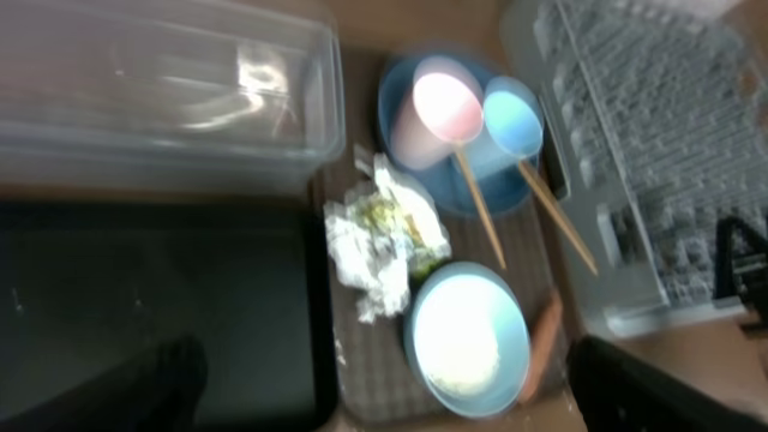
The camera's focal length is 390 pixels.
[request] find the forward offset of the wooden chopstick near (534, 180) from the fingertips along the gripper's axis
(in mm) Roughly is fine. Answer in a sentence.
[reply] The wooden chopstick near (534, 180) lies ahead of the gripper tips, along the gripper axis, by 331 mm.
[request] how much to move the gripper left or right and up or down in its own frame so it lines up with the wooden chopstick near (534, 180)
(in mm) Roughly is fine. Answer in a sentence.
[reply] The sideways and vertical offset from the gripper's axis to the wooden chopstick near (534, 180) is 162 mm to the right and 80 mm down.
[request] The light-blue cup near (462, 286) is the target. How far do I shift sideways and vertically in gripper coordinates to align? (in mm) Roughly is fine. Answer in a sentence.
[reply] The in-plane displacement from the gripper axis to the light-blue cup near (462, 286) amounts to 73 mm to the right and 152 mm down.
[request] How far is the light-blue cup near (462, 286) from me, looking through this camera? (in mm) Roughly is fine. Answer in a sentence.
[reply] Relative to the camera, the light-blue cup near (462, 286) sits at a depth of 374 mm.
